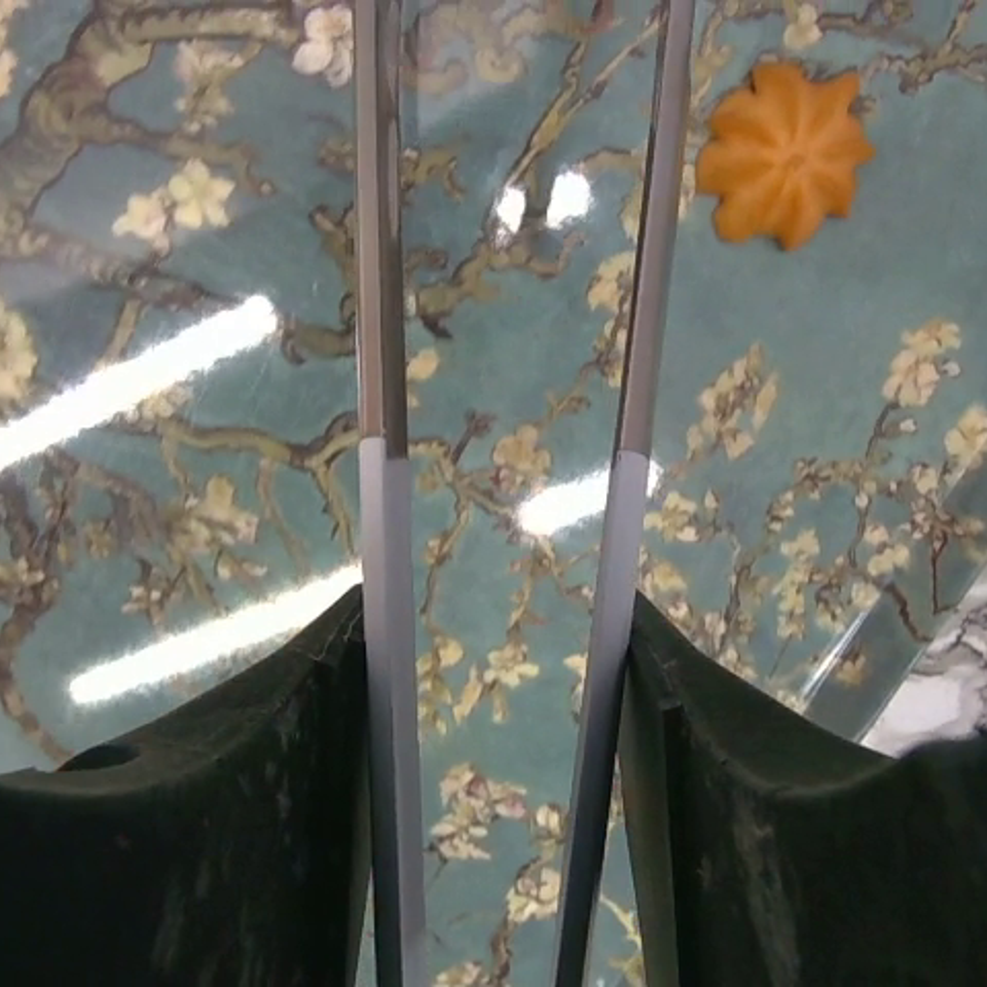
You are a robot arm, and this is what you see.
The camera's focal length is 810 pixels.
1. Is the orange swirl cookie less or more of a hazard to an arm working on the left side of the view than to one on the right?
less
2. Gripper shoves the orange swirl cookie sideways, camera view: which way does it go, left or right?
right
